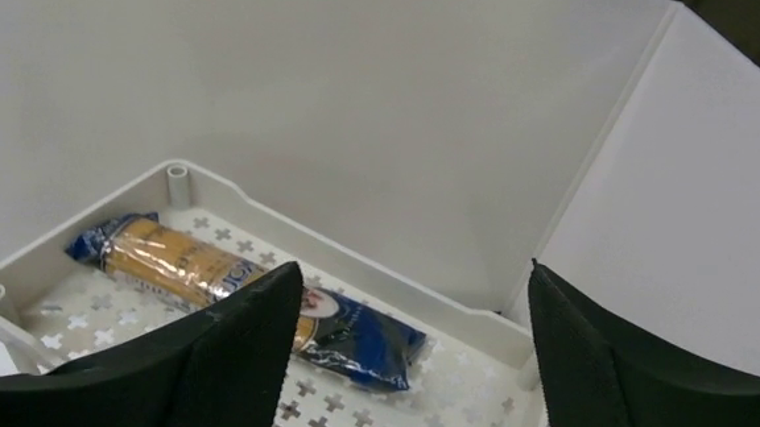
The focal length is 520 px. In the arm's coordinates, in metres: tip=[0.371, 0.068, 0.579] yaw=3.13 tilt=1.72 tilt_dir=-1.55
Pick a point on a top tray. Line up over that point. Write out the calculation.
Top tray: at (436, 425)
Where the gripper would land: below the picture
Offset right in the picture ≈ 0.064 m
Offset up in the picture ≈ 0.091 m
Picture right, in the arm's axes = (cos(yaw), sin(yaw)) = (cos(3.13), sin(3.13)) = (-1.000, 0.012)
Picture up, in the arm's axes = (-sin(yaw), cos(yaw)) = (-0.012, -1.000)
Move = offset right · picture right + offset up · picture up = 0.064 · (-1.000, 0.012) + 0.091 · (-0.012, -1.000) = (-0.065, -0.090) m
Target = tip + move = (0.371, 0.068) + (-0.065, -0.090) = (0.306, -0.022) m
Distance to move = √((-0.065)² + (-0.090)²) = 0.111 m
Lined up to begin with (within 0.02 m)? 0.111 ≥ 0.02, so no
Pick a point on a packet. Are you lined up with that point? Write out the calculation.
Packet: at (198, 265)
Where the gripper would land: below the picture
Offset right in the picture ≈ -0.138 m
Offset up in the picture ≈ 0.175 m
Picture right, in the arm's axes = (cos(yaw), sin(yaw)) = (cos(3.13), sin(3.13)) = (-1.000, 0.012)
Picture up, in the arm's axes = (-sin(yaw), cos(yaw)) = (-0.012, -1.000)
Move = offset right · picture right + offset up · picture up = -0.138 · (-1.000, 0.012) + 0.175 · (-0.012, -1.000) = (0.136, -0.177) m
Target = tip + move = (0.371, 0.068) + (0.136, -0.177) = (0.507, -0.109) m
Distance to move = √(0.136² + (-0.177)²) = 0.223 m
Lined up (within 0.02 m)? 0.223 ≥ 0.02, so no
